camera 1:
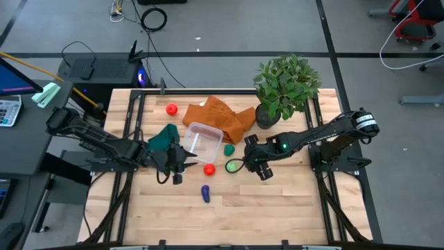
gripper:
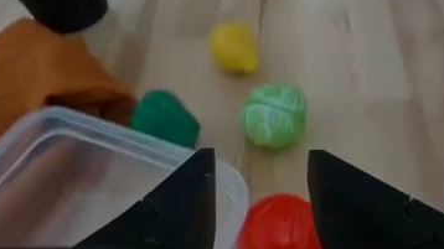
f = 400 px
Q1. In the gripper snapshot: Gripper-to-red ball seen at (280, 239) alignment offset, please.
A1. 2.0 centimeters right, 9.5 centimeters down.

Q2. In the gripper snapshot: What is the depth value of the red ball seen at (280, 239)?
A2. 22.7 centimeters.

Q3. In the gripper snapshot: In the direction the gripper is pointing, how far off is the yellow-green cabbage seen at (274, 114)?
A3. 17.4 centimeters.

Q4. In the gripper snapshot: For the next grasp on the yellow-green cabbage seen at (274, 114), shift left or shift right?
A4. Right.

